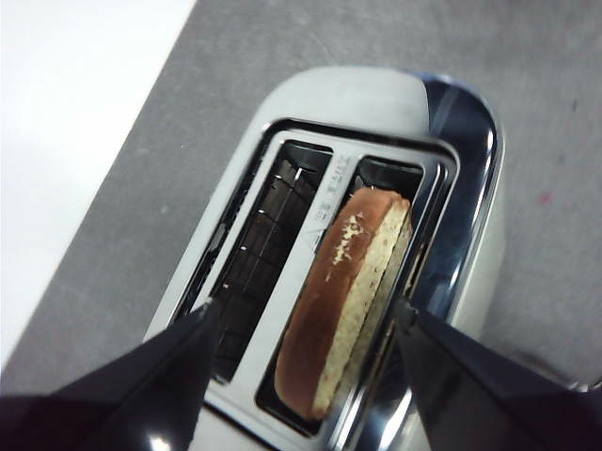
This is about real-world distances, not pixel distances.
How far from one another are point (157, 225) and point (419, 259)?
0.41m

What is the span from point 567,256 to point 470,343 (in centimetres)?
31.5

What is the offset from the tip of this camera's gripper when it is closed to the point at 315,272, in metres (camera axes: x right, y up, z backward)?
(0.003, 0.008, -0.035)

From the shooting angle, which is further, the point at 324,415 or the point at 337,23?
the point at 337,23

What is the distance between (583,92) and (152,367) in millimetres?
438

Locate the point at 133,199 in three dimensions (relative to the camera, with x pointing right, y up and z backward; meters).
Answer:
(-0.233, 0.035, -0.571)

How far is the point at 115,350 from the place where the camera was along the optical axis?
498mm

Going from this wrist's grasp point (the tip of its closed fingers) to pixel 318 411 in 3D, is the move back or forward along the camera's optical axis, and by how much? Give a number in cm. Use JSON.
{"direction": "forward", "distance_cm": 5.1}

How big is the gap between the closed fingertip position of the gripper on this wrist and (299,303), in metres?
0.04

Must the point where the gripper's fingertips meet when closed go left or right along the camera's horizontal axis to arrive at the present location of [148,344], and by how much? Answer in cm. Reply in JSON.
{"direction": "left", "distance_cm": 3.0}

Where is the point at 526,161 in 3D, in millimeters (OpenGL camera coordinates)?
(195, 58, -384)

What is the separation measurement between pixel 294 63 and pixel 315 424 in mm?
449

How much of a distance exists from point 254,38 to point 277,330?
0.48 metres

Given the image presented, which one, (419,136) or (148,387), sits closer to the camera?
(148,387)

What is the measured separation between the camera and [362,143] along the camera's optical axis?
0.795 feet

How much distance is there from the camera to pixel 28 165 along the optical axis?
52.0 cm

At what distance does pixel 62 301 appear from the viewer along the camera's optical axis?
56.1cm

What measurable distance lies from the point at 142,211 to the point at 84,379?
0.52 meters

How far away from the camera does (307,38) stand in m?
0.54

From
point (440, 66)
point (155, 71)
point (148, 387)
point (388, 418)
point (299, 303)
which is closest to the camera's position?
point (148, 387)

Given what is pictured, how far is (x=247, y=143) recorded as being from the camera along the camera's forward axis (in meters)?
0.28

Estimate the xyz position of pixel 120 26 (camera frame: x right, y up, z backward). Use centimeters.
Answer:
(-25.1, 26.8, -57.6)

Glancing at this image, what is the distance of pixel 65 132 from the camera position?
547mm

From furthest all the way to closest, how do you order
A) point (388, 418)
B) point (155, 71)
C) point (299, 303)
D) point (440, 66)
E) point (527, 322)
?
point (155, 71)
point (440, 66)
point (527, 322)
point (299, 303)
point (388, 418)

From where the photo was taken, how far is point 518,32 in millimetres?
430

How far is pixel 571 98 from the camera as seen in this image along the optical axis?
386 mm

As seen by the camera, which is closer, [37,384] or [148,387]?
[148,387]
